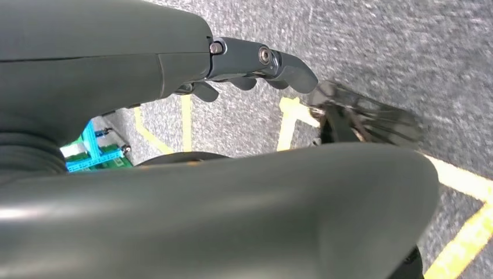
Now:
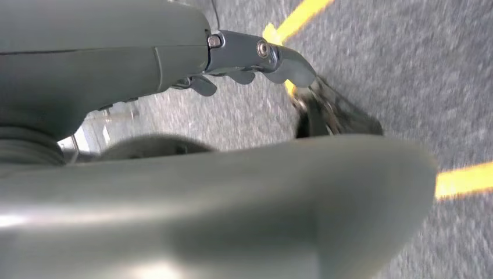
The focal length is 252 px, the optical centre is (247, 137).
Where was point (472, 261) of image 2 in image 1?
out of view
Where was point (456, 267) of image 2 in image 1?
out of view
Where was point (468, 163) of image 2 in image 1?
out of view
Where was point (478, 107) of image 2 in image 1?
out of view
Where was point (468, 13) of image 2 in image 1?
out of view
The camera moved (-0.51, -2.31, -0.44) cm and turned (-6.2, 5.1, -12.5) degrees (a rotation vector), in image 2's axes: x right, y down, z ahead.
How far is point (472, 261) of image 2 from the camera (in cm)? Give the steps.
In image 1: out of view, so can't triangulate
Depth ≈ 29.4 cm
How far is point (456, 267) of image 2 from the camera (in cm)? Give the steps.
In image 1: out of view, so can't triangulate
Depth ≈ 30.6 cm
